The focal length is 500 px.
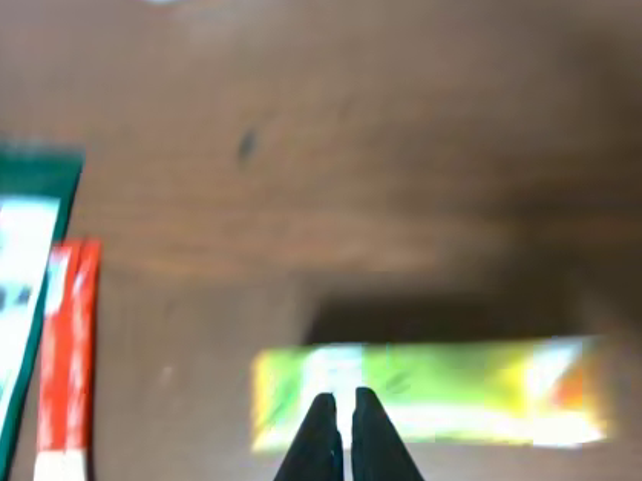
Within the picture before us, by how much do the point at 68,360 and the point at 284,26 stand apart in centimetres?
24.0

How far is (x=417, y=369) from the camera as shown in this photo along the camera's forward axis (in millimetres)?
193

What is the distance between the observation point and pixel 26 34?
374 millimetres

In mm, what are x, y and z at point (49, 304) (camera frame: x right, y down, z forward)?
(-162, 38, 299)

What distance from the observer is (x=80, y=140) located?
13.22 inches

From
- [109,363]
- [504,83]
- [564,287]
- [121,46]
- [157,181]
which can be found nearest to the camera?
[564,287]

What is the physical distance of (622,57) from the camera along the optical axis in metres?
0.255

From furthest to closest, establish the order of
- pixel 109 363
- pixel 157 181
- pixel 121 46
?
pixel 121 46, pixel 157 181, pixel 109 363

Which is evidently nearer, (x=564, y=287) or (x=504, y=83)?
(x=564, y=287)

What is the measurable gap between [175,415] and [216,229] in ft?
0.350

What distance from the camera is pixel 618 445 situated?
0.214 m

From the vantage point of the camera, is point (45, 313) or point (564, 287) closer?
point (564, 287)

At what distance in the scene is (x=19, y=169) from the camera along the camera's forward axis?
33.7cm

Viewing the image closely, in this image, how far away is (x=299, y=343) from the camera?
0.263 meters

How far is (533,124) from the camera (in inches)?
10.17

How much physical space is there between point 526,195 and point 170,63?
0.238 meters

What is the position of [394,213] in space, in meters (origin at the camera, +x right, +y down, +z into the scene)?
(0.039, -0.014, 0.267)

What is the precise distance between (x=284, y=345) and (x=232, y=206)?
0.287 feet

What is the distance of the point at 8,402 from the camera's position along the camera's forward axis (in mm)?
291

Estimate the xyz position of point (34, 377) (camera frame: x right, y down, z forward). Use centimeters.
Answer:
(-17.1, 8.2, 29.7)

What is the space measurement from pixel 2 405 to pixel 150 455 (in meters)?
0.098

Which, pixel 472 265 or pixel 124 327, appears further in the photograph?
pixel 124 327

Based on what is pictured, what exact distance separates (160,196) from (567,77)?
0.793 ft
